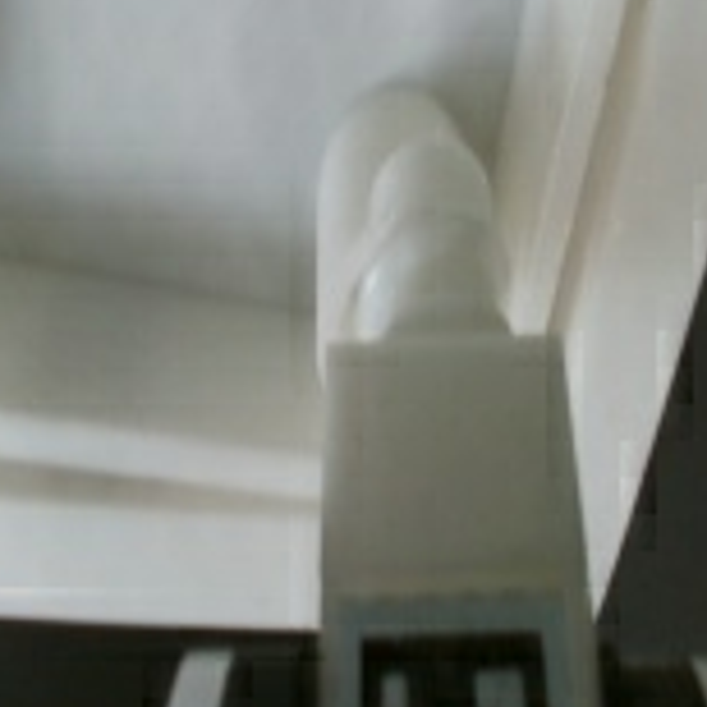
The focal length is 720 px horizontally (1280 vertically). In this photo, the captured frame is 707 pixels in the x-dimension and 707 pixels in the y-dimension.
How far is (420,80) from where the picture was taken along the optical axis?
0.144 meters

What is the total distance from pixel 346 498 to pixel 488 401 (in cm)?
1.7

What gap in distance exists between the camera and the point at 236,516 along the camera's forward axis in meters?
0.154

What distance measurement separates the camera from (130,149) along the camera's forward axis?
0.484ft

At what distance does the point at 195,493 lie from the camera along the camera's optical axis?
15.1 centimetres

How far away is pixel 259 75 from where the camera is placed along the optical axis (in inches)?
5.61

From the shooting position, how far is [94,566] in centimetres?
15.6

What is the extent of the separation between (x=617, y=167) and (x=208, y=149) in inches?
3.12

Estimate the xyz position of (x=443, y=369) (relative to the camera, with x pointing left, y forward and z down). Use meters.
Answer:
(-0.010, 0.082, 0.001)

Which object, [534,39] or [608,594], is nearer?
[534,39]

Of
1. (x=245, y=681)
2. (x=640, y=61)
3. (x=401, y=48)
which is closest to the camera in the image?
(x=245, y=681)

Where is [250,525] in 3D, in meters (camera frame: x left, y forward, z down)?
(0.022, 0.155, 0.020)

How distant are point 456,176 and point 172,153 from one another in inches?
2.80

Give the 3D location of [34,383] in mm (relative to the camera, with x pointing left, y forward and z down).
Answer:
(61, 146, 3)

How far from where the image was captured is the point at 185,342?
0.510 feet

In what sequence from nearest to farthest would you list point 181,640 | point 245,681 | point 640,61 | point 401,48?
point 245,681 → point 640,61 → point 401,48 → point 181,640

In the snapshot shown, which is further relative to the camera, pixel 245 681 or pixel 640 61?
pixel 640 61

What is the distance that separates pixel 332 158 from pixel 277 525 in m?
0.045

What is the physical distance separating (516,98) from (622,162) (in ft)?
0.085

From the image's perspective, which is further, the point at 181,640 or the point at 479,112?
the point at 181,640

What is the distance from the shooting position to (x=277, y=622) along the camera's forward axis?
0.163 metres

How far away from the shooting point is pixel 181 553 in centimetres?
15.6

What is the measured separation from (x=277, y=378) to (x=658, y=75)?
0.270 ft
